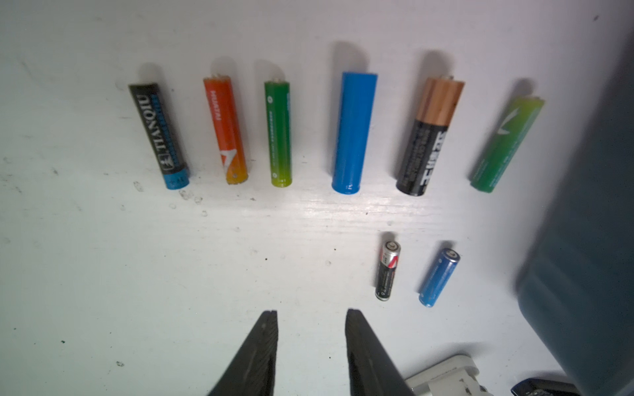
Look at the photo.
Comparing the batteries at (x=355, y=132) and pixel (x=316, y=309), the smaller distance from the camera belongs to the batteries at (x=355, y=132).
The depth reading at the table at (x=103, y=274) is 5.5 inches.
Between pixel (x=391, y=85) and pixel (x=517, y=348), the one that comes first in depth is pixel (x=391, y=85).
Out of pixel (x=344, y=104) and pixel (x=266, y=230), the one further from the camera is pixel (x=266, y=230).
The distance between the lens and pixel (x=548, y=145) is 4.4 inches.
